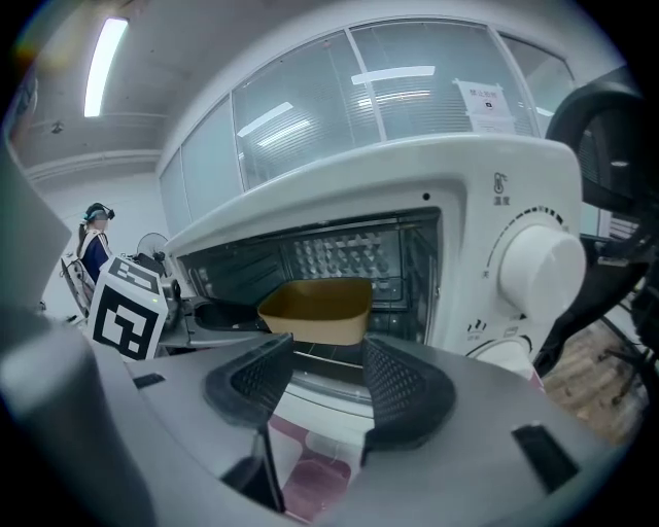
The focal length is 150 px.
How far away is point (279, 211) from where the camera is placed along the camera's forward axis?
0.263 ft

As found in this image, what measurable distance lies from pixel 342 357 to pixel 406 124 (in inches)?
41.33

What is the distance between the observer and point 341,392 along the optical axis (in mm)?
176

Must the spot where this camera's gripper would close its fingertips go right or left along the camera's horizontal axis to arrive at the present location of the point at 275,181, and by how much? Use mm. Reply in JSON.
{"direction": "left", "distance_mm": 20}

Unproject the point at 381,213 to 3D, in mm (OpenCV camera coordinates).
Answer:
(25, -22, 71)

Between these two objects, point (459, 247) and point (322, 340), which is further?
point (322, 340)

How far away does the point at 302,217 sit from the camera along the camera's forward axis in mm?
81

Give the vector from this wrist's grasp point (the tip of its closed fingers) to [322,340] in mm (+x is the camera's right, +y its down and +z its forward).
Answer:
(-2, 48, 75)

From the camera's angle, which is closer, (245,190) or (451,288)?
(451,288)

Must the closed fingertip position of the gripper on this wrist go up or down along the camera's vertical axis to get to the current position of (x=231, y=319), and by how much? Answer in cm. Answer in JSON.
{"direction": "down", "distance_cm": 3.3}

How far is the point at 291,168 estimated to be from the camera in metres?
0.932

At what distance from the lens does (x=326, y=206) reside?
0.072 meters

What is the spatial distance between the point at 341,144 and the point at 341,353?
3.279 feet

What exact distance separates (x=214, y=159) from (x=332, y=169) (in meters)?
1.782

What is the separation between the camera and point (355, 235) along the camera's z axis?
0.321m

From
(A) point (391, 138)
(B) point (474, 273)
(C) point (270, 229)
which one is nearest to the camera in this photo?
(B) point (474, 273)

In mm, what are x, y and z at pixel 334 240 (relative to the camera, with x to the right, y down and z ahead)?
(9, -43, 343)

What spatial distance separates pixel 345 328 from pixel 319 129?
108.0cm

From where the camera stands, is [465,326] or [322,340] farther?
[322,340]

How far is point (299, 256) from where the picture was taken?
0.393m

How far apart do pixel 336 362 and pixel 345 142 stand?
1.015 metres

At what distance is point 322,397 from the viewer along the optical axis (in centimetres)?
17.2

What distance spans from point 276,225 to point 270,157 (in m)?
1.184

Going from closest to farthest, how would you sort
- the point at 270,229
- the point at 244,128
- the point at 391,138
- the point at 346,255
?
the point at 270,229 → the point at 346,255 → the point at 391,138 → the point at 244,128

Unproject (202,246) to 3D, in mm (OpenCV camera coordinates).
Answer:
(-133, -14, 135)

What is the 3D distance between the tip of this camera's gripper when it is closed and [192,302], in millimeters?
179

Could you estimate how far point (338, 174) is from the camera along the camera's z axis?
0.199 feet
